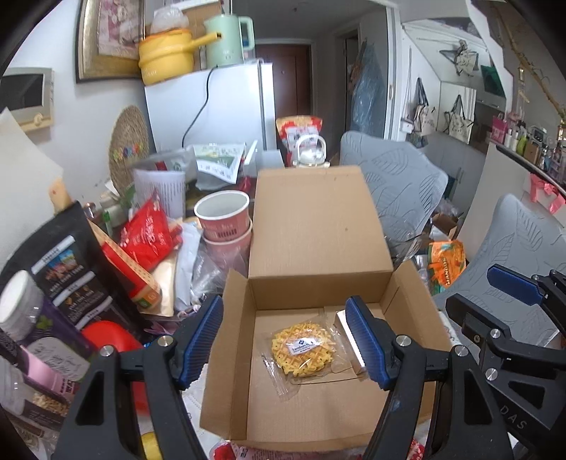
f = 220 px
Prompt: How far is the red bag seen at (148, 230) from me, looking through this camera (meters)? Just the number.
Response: 0.360

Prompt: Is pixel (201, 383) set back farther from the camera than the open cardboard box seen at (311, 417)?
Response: Yep

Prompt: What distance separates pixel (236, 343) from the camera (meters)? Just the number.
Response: 0.232

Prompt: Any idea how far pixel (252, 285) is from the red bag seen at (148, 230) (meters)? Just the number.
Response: 0.229

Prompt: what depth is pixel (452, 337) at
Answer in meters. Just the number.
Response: 0.277

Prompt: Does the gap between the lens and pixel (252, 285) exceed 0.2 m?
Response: Yep

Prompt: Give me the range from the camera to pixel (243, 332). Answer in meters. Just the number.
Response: 0.268

